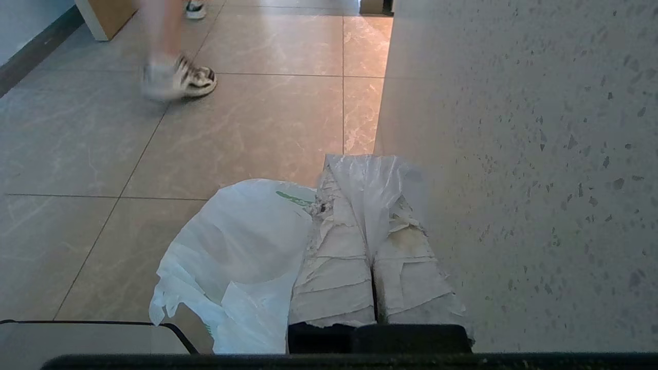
Comparing the spot at [528, 191] and the spot at [327, 29], the smaller distance from the camera belongs to the spot at [528, 191].
The Euclidean distance from the spot at [327, 29] to the spot at [186, 37] measures 0.64 metres.
The z-distance from the camera to the spot at [186, 37] is 1.47 metres.
